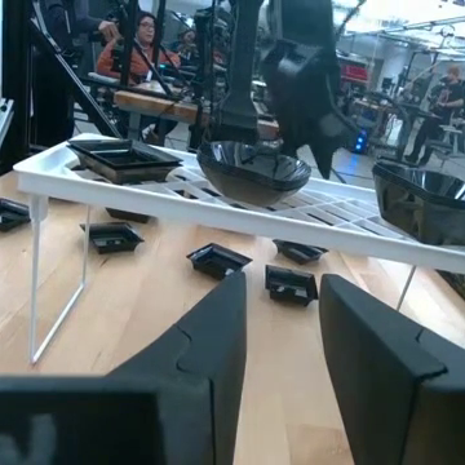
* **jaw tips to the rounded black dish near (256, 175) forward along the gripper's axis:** 164 millimetres
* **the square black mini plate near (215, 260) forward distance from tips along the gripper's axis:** 353 millimetres
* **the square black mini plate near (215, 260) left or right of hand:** Left
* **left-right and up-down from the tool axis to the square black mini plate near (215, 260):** Left: 44 millimetres / down: 145 millimetres
